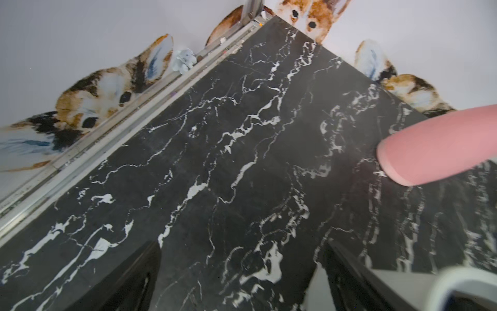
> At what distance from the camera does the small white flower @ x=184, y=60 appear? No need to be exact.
0.33 metres
